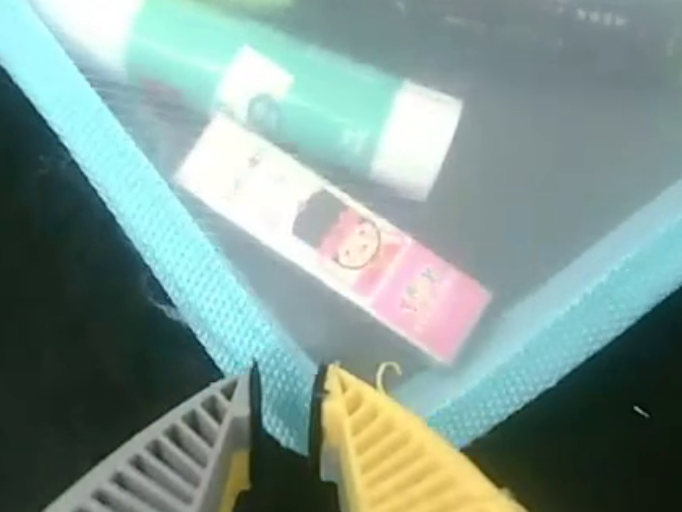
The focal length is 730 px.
The distance between the lens and the surface at (183, 360) is 17.4 centimeters.
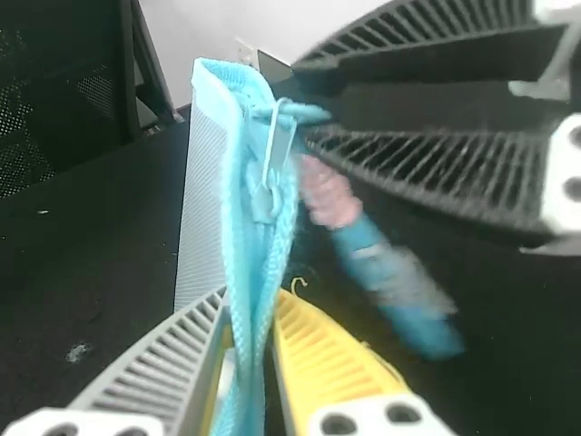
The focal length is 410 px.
The distance between the lens and the pouch at (228, 201) is 11.5 centimeters.
